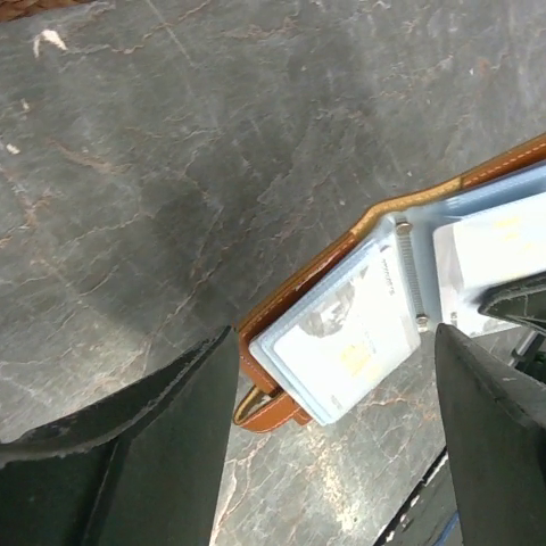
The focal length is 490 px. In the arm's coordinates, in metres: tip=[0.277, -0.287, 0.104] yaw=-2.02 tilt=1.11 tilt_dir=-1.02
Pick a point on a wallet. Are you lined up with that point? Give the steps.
Wallet: at (393, 279)
Spot straight below the gripper: (293, 329)
Error right in the image ≈ 0.040 m
Error up in the image ≈ 0.016 m
Image right, in the arm's axes = (cos(yaw), sin(yaw)) = (cos(-2.02), sin(-2.02)) = (-0.434, -0.901)
Image up, in the arm's axes = (-sin(yaw), cos(yaw)) = (0.901, -0.434)
Move = error right × image right + error up × image up = 0.040 × (-0.434, -0.901) + 0.016 × (0.901, -0.434) = (-0.003, -0.043) m
New position = tip + move = (0.277, -0.287) + (-0.003, -0.043) = (0.274, -0.330) m
Length of the move = √((-0.003)² + (-0.043)²) = 0.043 m
Lined up (within 0.02 m)? 0.043 ≥ 0.02, so no
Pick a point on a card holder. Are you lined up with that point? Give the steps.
Card holder: at (269, 408)
Spot straight below the gripper: (293, 329)
Error right in the image ≈ 0.008 m, after correcting for the viewing angle (in raw pixels, the point is left of the landing spot)
Error up in the image ≈ -0.033 m
Image right, in the arm's axes = (cos(yaw), sin(yaw)) = (cos(-2.02), sin(-2.02)) = (-0.434, -0.901)
Image up, in the arm's axes = (-sin(yaw), cos(yaw)) = (0.901, -0.434)
Move = error right × image right + error up × image up = 0.008 × (-0.434, -0.901) + (-0.033) × (0.901, -0.434) = (-0.033, 0.007) m
New position = tip + move = (0.277, -0.287) + (-0.033, 0.007) = (0.244, -0.280) m
Length of the move = √((-0.033)² + 0.007²) = 0.034 m
Lined up (within 0.02 m)? 0.034 ≥ 0.02, so no
